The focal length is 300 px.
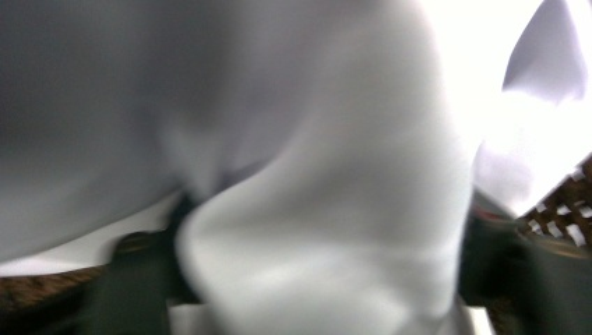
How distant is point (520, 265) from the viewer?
0.208ft

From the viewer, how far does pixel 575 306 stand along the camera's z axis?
2.09 inches

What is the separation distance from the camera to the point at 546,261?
0.061m

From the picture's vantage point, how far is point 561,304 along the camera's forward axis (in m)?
0.053

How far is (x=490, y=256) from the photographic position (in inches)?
2.77

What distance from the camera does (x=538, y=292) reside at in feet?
0.183

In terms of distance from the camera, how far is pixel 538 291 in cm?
5.6

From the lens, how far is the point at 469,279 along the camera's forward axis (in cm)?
7.4

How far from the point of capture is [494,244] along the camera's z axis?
69 mm
